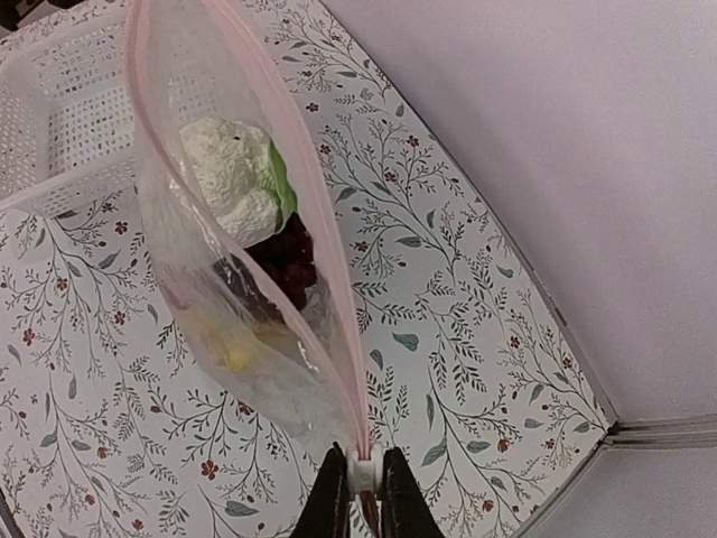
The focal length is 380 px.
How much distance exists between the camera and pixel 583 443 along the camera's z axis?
1.358ft

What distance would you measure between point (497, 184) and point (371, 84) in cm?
24.0

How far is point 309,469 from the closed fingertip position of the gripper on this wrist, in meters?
0.293

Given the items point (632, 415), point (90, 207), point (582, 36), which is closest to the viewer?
point (582, 36)

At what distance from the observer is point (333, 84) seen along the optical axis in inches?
20.27

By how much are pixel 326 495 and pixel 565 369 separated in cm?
47.5

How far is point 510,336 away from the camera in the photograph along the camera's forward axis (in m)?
0.440

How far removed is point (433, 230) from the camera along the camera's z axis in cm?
46.5

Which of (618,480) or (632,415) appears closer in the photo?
(618,480)

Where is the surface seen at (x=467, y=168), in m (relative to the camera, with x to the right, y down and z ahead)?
(0.152, -0.138, 0.514)

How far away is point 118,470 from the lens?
0.291 metres

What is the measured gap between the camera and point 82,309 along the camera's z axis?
1.098 feet

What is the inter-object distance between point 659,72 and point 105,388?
1.996ft

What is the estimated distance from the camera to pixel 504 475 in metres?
0.379

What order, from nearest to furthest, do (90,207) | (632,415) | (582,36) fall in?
(582,36)
(90,207)
(632,415)

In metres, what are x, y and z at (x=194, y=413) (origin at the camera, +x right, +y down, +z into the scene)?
(-0.163, 0.144, 0.333)

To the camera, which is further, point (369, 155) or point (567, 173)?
point (369, 155)

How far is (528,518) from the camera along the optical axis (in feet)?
1.201

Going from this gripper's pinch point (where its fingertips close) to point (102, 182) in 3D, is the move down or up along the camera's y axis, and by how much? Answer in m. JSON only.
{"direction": "up", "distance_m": 0.140}

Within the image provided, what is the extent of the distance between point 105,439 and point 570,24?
622 mm

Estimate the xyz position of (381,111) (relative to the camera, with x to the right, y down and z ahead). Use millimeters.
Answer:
(30, -221, 515)

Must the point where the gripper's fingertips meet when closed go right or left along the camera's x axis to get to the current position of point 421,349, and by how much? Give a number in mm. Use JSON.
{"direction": "right", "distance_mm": 66}

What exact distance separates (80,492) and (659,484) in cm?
65.1

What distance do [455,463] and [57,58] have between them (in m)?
0.711

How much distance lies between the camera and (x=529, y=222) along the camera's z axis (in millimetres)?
465

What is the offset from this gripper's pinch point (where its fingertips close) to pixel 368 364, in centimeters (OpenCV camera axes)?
(0.7, 5.0, 29.7)

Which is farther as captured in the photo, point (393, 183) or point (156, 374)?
point (393, 183)
